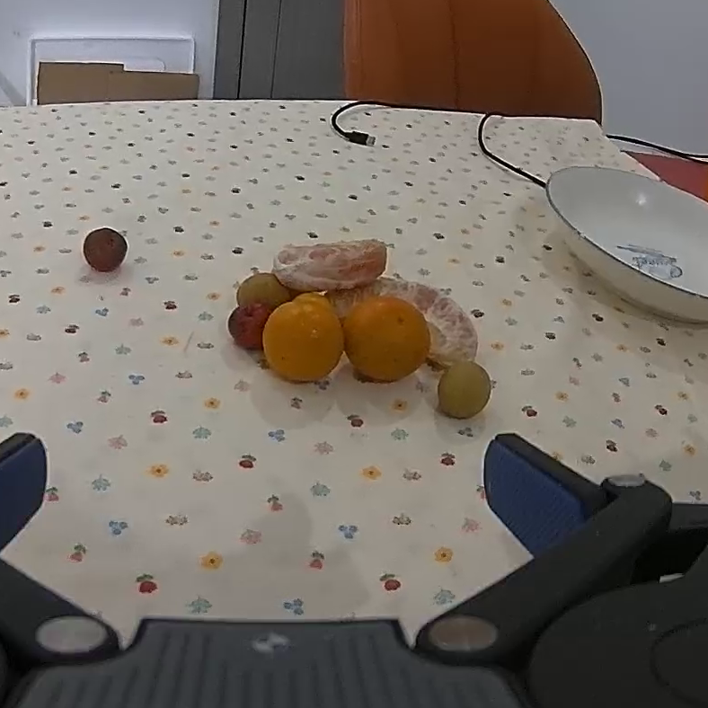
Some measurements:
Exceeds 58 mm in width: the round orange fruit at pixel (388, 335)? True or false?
false
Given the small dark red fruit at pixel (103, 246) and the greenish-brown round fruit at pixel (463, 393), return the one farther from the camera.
I think the small dark red fruit.
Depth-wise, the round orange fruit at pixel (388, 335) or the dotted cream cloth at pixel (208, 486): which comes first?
I'd say the dotted cream cloth.
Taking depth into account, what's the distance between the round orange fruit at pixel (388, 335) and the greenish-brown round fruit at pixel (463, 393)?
Best guess: 1.8 in.
